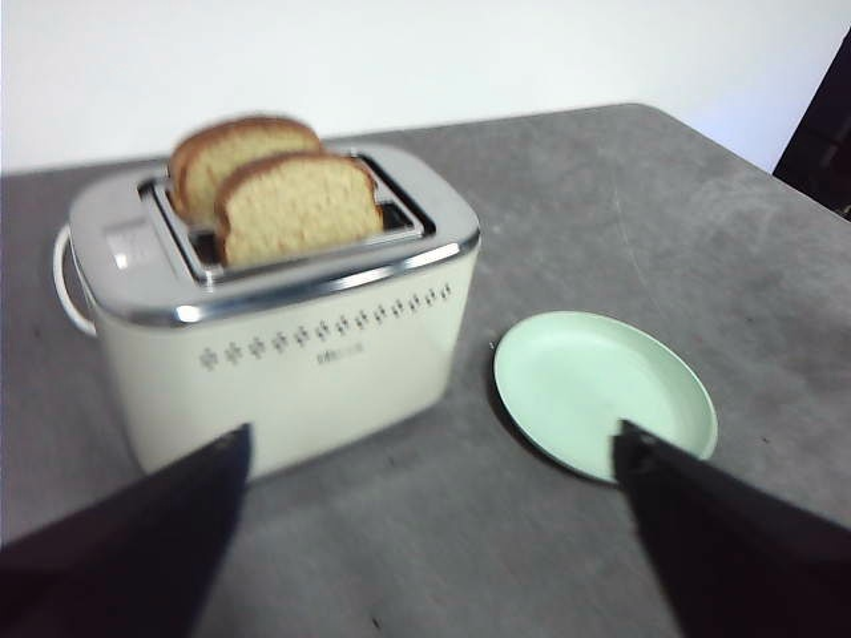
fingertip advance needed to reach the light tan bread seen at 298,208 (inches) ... 10
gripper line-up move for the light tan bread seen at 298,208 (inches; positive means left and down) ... (3, 0)
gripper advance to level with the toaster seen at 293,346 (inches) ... 9
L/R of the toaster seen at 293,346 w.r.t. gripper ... left
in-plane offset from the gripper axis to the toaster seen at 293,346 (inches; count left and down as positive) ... (3, 3)
